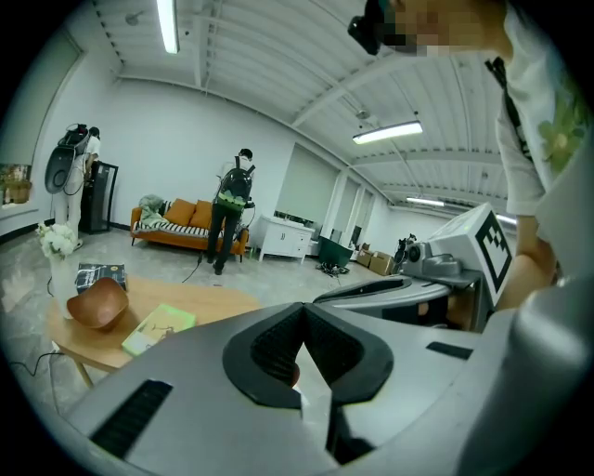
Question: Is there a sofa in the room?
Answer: Yes, there is an orange sofa against the wall.

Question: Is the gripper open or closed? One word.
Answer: Closed

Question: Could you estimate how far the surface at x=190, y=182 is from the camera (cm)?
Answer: approx. 192 cm

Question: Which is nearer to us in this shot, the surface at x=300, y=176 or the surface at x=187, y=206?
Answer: the surface at x=187, y=206

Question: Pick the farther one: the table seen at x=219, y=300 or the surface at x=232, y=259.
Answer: the surface at x=232, y=259

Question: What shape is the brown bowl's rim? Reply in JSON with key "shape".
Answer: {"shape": "round"}

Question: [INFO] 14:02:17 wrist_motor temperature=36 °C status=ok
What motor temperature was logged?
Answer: 36 °C

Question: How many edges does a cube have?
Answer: A cube has 12 edges.

